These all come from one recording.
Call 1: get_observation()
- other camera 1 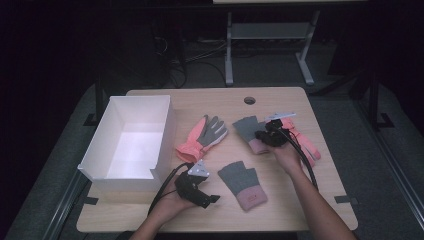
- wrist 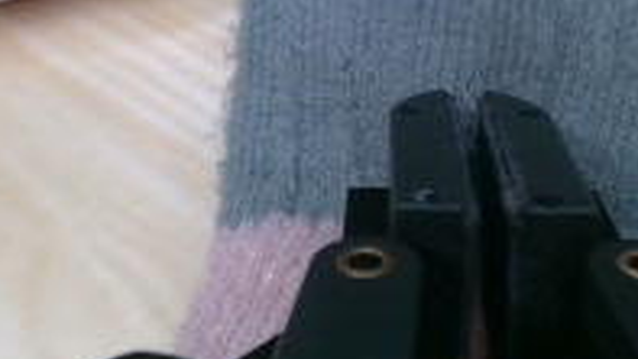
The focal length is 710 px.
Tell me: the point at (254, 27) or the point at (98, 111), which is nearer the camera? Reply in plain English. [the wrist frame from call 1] The nearer one is the point at (254, 27).
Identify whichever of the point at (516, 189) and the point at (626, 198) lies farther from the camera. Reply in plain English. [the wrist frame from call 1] Probably the point at (626, 198).
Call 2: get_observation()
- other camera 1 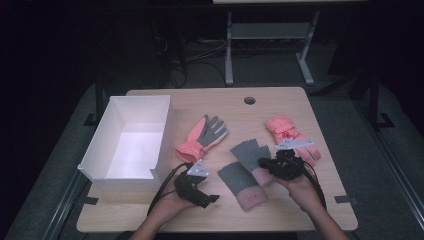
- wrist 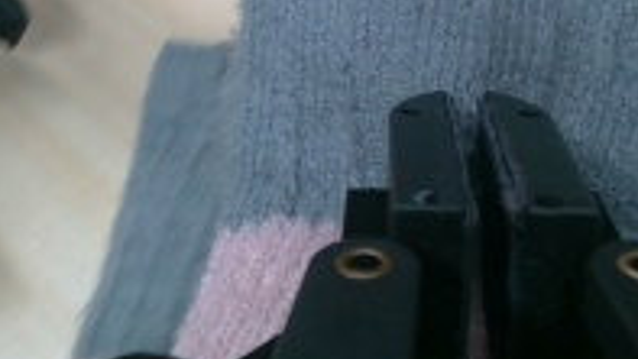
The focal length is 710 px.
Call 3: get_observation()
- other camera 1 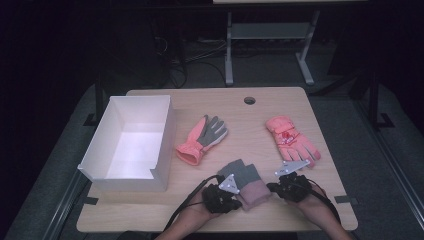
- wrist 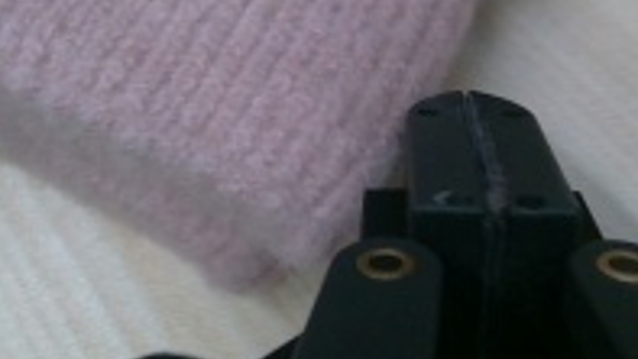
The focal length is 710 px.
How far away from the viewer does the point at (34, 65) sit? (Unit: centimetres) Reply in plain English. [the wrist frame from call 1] 19.0 cm or so.
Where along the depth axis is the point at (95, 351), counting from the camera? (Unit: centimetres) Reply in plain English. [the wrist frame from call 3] 12.9 cm from the camera.
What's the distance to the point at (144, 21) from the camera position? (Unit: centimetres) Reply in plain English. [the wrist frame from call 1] Its depth is about 19.0 cm.
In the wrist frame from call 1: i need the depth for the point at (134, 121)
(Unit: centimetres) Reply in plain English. Depth: 17.7 cm.
